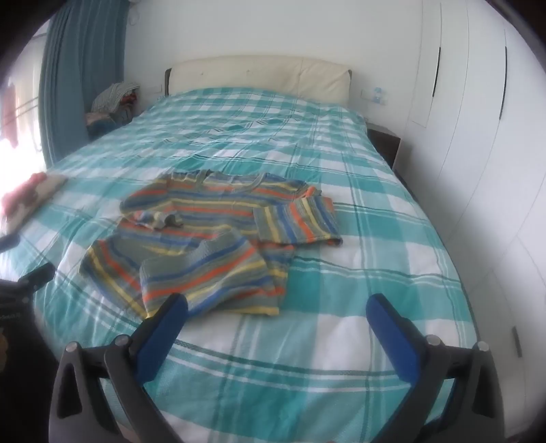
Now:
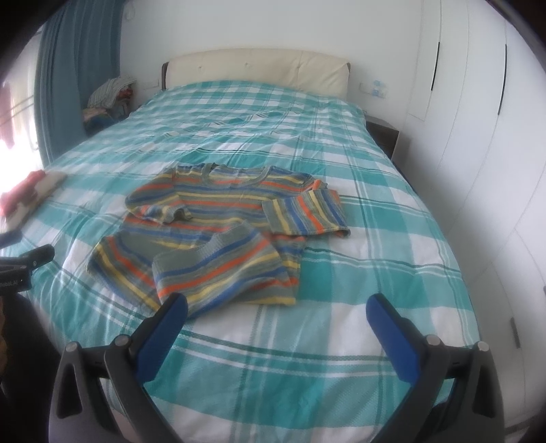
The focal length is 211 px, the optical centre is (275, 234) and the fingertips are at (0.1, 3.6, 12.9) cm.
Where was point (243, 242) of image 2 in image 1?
[230, 249]
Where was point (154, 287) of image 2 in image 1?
[140, 291]
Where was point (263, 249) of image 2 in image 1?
[250, 257]
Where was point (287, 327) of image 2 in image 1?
[270, 338]
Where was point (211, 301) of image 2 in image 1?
[194, 307]
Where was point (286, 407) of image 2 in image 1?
[265, 419]
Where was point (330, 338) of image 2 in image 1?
[314, 350]
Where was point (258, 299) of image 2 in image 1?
[241, 308]
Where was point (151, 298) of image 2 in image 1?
[136, 302]
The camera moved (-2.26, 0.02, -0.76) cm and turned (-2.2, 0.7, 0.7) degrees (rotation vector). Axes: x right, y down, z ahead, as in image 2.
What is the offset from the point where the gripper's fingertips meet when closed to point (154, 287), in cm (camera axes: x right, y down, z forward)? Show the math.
In image 1: (140, 291)
Lens distortion: too large to triangulate
Depth by eye ~ 25.1 cm
Right of the camera ~ -16.9 cm
Down from the camera ~ 7.4 cm
From the fingertips = (right, down, depth) - fingertips = (-16.9, 7.4, 25.1) - (0.1, 3.6, 12.9) = (-17.0, 3.8, 12.2) cm
If I closed now, would that point be between the fingertips? no
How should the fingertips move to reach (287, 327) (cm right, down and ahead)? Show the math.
In image 1: (270, 338)
Lens distortion: too large to triangulate
Depth by eye ~ 23.9 cm
Right of the camera ~ 1.5 cm
Down from the camera ~ 11.5 cm
From the fingertips = (right, down, depth) - fingertips = (1.5, 11.5, 23.9) - (0.1, 3.6, 12.9) = (1.4, 7.9, 11.0) cm
If I closed now, would that point be between the fingertips? no
